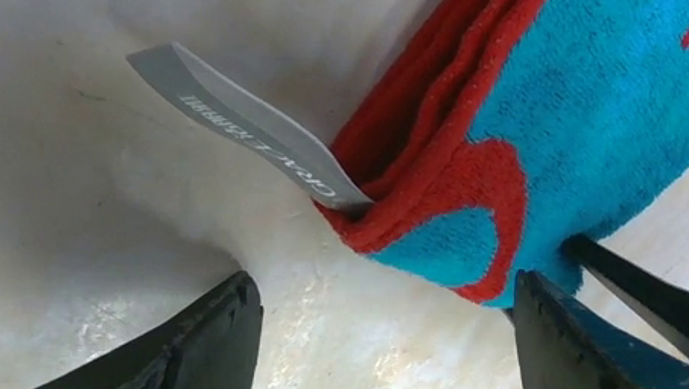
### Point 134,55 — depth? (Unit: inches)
The camera is 4.3 inches from point 134,55.

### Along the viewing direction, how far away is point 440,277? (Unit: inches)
6.8 inches.

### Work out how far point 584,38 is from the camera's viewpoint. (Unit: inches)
Somewhere near 6.1 inches.

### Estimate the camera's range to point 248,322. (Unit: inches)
Around 5.4 inches.

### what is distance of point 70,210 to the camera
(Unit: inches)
Roughly 4.7 inches from the viewpoint.

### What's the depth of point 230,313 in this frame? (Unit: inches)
4.9 inches.

